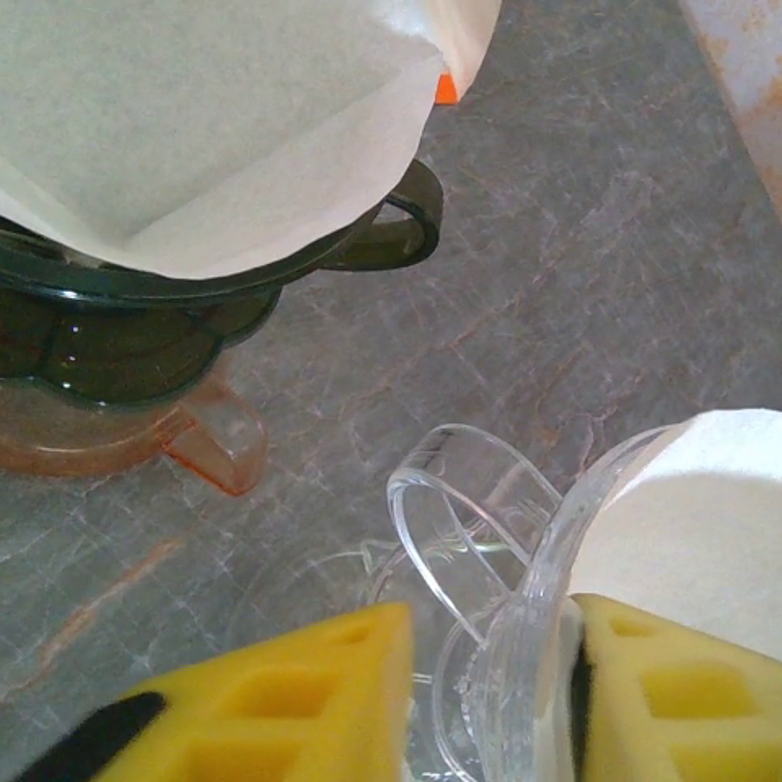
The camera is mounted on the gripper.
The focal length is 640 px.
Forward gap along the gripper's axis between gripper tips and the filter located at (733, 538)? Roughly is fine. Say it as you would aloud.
four centimetres
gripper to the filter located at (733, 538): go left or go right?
right
